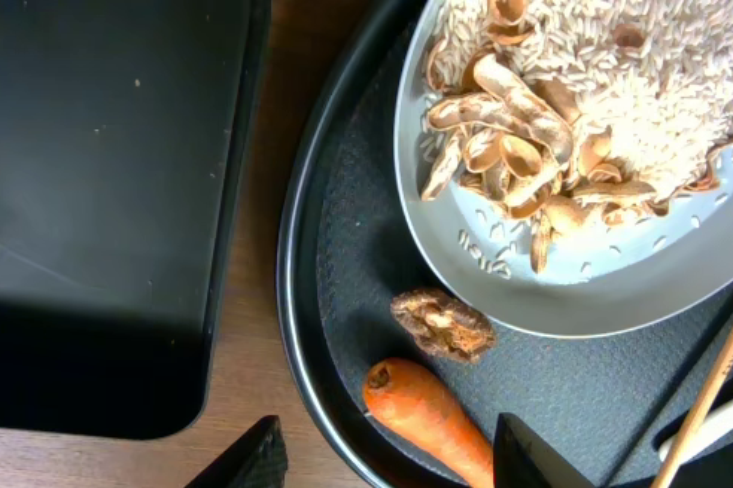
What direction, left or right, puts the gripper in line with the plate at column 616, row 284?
right
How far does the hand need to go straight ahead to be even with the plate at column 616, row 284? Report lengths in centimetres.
roughly 13.4 centimeters
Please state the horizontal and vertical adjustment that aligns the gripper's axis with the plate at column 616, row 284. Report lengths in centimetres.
10.8 centimeters right, 3.7 centimeters down
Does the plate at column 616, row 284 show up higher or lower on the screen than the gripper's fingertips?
higher
